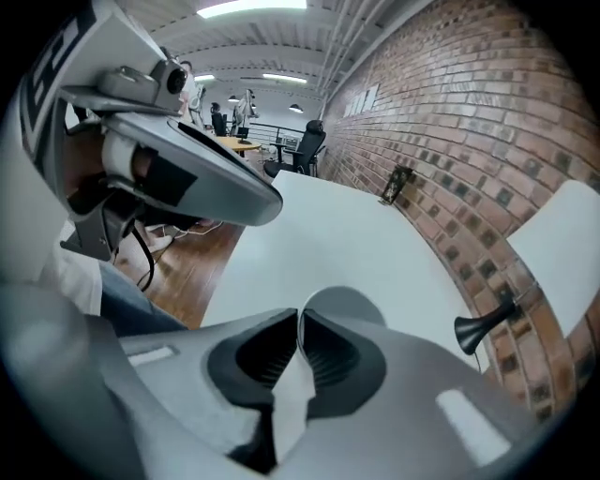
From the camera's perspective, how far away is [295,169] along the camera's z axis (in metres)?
1.780

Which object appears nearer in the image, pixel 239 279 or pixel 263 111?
pixel 239 279

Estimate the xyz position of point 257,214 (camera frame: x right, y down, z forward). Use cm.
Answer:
(-2.8, -1.6, 8.8)

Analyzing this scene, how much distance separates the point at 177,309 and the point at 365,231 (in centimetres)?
121.8

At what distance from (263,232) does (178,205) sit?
9.37 inches

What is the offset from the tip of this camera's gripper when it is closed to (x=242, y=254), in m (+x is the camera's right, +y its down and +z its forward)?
(-0.098, -0.024, 0.133)

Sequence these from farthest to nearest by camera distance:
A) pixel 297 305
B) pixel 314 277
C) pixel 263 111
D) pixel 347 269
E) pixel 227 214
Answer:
pixel 263 111 > pixel 347 269 > pixel 314 277 > pixel 297 305 > pixel 227 214

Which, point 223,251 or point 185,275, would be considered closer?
point 185,275

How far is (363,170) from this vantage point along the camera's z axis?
107.4 cm

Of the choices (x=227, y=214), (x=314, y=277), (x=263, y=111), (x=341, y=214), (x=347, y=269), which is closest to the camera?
(x=227, y=214)

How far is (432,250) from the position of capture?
0.410 metres

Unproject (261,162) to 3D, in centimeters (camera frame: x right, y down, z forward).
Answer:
(-99.9, -188.7, 320.4)

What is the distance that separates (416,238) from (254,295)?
56.4cm

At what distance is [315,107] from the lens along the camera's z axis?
3.482 meters

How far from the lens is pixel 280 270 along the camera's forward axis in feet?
0.765

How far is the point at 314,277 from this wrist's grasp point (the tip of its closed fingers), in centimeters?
13.6

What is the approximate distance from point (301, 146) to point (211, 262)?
1.793 meters

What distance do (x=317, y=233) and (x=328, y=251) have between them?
0.186ft

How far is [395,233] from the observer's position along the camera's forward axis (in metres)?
0.426

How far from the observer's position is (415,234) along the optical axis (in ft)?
1.529

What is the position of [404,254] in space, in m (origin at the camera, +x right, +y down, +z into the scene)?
(0.294, 0.046, 0.351)

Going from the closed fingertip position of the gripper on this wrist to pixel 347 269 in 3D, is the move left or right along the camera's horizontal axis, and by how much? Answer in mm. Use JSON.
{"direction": "right", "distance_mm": 97}

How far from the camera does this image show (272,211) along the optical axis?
9.4 centimetres

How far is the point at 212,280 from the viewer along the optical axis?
0.972 meters

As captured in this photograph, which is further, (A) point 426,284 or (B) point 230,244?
(B) point 230,244

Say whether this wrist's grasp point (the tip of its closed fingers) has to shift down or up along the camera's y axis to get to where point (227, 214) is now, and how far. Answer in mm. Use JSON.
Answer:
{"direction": "up", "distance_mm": 67}

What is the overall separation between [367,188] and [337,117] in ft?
8.128
